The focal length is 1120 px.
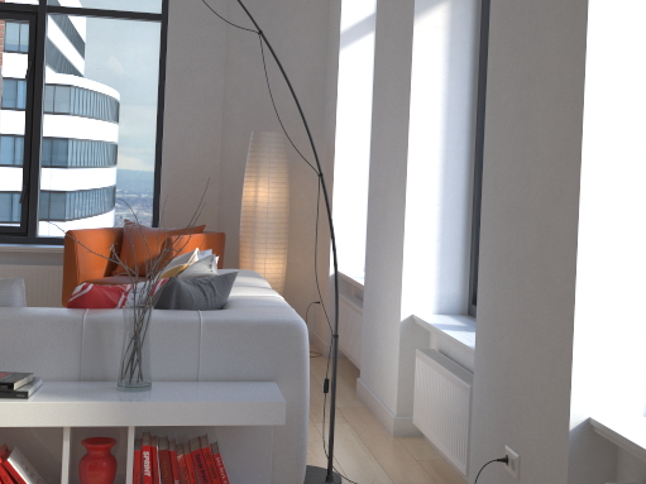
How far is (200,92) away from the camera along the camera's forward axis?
889cm

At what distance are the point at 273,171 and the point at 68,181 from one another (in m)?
2.07

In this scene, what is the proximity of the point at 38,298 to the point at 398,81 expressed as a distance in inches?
168

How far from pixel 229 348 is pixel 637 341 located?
1564 mm

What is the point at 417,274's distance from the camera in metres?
5.50

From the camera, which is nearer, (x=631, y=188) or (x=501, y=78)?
(x=631, y=188)

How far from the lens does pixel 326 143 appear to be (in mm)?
8110

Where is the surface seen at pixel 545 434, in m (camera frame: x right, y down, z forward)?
(0.68, 0.59, 3.43)

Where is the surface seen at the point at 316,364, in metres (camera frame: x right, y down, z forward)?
(-0.04, 0.81, 7.51)

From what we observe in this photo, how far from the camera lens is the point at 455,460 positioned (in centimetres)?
459

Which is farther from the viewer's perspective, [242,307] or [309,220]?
[309,220]

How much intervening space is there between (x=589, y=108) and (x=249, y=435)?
181 cm

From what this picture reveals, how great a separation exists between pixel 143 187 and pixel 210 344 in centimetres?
536

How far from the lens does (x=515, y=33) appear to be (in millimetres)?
3826

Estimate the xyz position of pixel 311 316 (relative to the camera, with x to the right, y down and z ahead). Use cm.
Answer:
(-8, 55, 845)

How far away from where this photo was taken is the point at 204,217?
8966 mm

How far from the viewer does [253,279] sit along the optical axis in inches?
221

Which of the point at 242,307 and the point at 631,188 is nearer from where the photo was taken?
the point at 631,188

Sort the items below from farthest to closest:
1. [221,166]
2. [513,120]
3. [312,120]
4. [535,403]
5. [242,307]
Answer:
1. [221,166]
2. [312,120]
3. [242,307]
4. [513,120]
5. [535,403]

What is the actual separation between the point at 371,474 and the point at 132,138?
5.14m

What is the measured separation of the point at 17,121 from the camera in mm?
9163

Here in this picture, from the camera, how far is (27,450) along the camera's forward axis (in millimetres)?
4072

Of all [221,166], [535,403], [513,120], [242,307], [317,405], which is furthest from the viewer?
[221,166]
